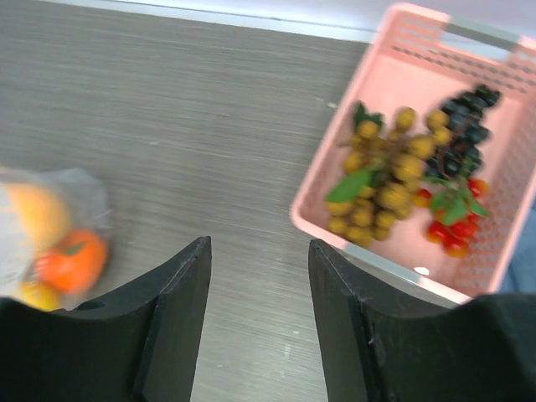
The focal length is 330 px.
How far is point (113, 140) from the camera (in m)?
0.49
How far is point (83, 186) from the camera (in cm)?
47.8
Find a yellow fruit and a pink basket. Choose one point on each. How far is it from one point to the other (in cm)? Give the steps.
Yellow fruit: pixel (43, 213), depth: about 35.2 cm
Pink basket: pixel (408, 69), depth: about 44.7 cm
Offset in the image plane: about 47.8 cm
Depth offset = 44.7 - 35.2 = 9.5 cm
Distance = sqrt(offset in the image plane^2 + depth offset^2) = sqrt(47.8^2 + 9.5^2) = 48.7 cm
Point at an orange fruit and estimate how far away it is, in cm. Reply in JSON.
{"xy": [71, 267], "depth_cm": 38.1}
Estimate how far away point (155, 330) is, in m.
0.07
